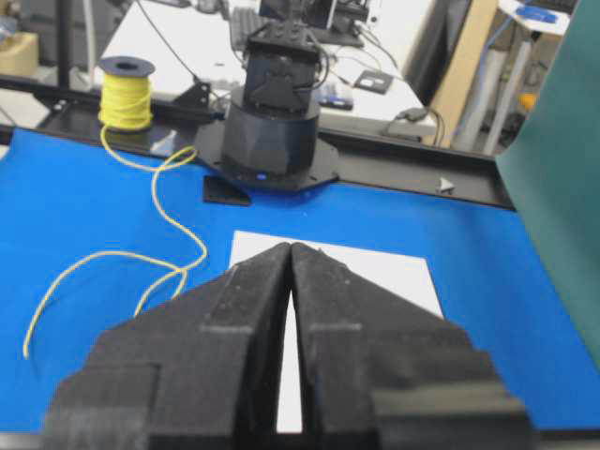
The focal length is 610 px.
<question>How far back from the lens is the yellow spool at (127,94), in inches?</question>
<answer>32.5 in.</answer>
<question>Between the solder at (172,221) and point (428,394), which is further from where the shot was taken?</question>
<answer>The solder at (172,221) is further away.</answer>
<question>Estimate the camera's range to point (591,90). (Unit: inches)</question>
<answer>Its depth is about 25.0 in.</answer>
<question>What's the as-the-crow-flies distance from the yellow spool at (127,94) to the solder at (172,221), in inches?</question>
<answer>About 10.0 in.</answer>
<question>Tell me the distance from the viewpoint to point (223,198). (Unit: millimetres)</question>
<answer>I'd estimate 727 mm.</answer>
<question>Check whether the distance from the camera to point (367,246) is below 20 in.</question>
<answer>Nope</answer>
